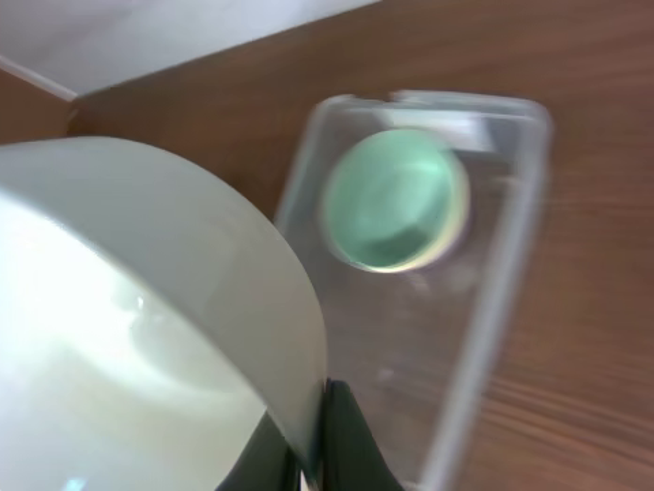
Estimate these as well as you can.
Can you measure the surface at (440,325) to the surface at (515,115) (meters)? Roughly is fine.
0.18 m
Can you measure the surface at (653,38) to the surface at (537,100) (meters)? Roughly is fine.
0.09 m
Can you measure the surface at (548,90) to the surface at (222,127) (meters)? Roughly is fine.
0.42 m
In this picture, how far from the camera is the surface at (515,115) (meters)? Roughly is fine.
0.31 m
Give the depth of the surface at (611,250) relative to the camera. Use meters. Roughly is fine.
0.33 m
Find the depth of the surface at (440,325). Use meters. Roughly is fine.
0.39 m
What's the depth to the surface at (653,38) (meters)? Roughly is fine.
0.35 m
